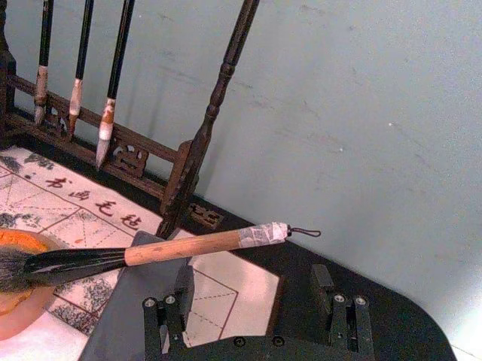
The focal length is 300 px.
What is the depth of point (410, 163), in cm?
36.7
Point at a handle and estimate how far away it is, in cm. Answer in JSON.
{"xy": [272, 233], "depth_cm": 20.0}
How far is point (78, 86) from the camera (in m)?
0.300
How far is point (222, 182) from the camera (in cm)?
45.0
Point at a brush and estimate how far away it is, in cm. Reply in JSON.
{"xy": [106, 127], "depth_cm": 30.3}
